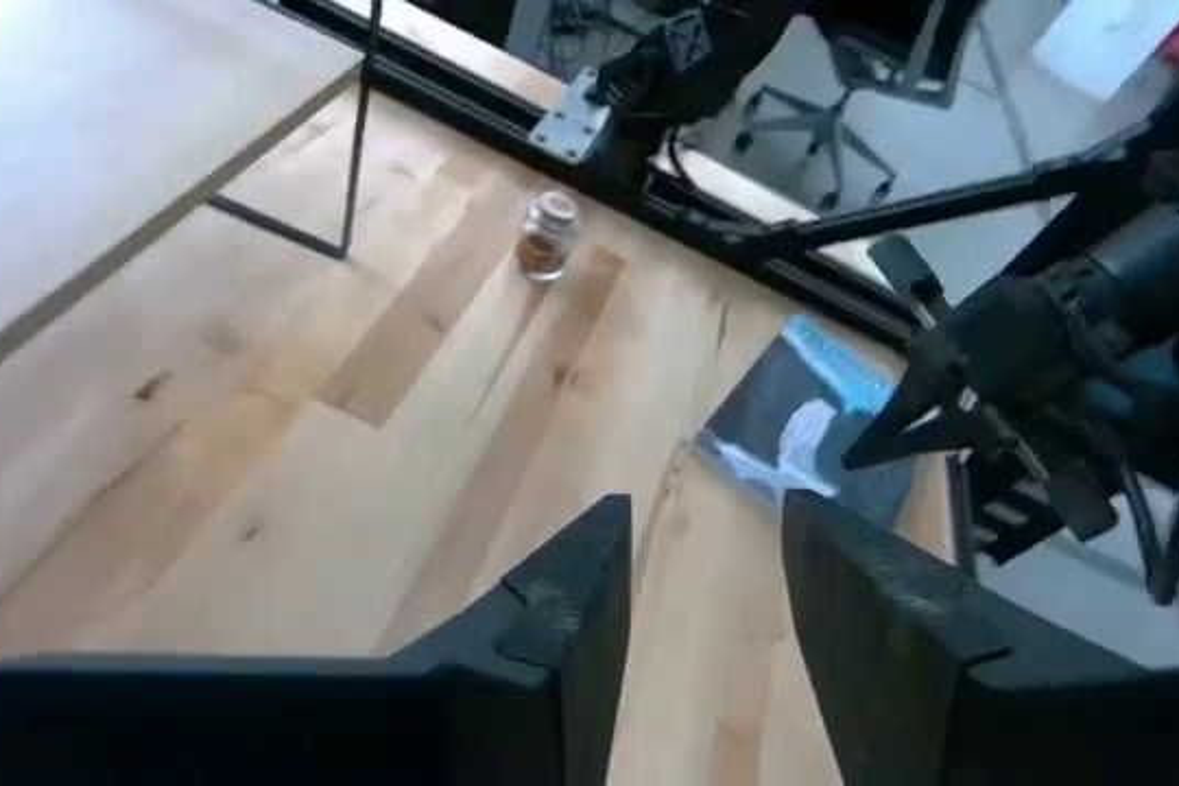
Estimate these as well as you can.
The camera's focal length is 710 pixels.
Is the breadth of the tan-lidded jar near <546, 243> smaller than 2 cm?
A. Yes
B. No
B. No

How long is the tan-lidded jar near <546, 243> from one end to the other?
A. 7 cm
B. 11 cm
A. 7 cm

